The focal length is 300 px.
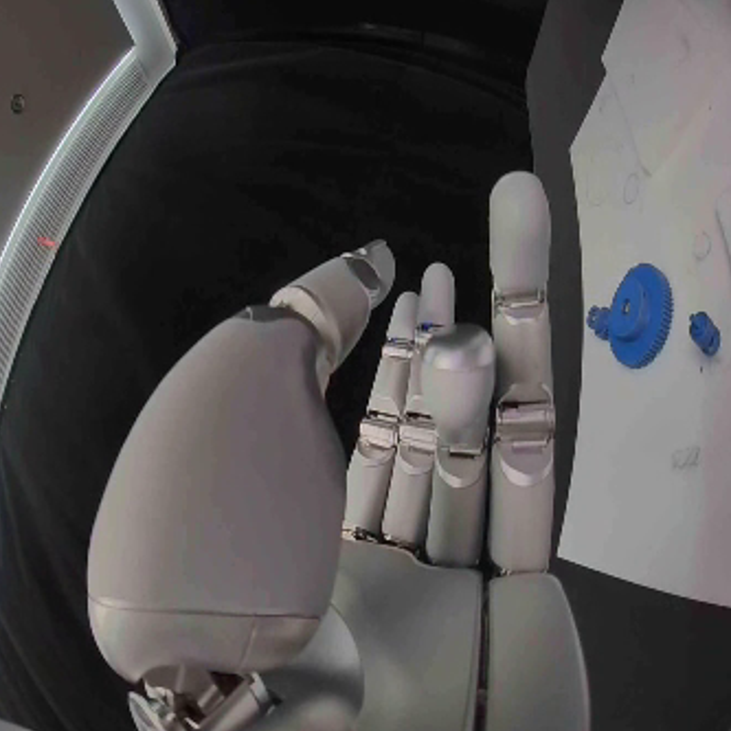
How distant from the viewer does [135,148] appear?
872 mm

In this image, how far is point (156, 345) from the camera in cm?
64.6

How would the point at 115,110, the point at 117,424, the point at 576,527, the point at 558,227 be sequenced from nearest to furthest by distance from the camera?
the point at 576,527, the point at 558,227, the point at 117,424, the point at 115,110

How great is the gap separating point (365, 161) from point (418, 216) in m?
0.20

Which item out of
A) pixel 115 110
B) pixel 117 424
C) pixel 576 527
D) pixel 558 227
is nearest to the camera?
pixel 576 527

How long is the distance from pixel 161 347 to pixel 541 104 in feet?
3.09

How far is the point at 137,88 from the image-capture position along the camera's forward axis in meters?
0.93

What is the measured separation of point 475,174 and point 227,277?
0.68 metres

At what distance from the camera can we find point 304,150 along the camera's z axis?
2.495ft

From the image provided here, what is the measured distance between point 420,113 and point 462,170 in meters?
0.21

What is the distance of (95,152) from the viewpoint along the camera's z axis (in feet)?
2.77

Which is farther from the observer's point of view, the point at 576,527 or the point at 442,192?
the point at 442,192

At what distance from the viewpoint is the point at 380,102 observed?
2.587ft

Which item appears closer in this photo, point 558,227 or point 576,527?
point 576,527

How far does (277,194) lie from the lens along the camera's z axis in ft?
2.39

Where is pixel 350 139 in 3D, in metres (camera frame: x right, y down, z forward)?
(-0.030, -0.513, 0.758)

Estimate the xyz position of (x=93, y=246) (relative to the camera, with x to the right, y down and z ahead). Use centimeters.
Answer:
(-97.1, -35.4, 75.5)

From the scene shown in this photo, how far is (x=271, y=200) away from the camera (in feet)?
2.38

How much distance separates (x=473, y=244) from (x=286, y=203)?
0.47 meters

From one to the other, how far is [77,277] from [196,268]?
0.57m

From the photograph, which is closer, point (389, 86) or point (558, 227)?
point (558, 227)

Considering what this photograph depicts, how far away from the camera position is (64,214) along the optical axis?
0.79 metres

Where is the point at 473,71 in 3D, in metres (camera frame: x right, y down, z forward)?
(0.401, -0.804, 0.819)
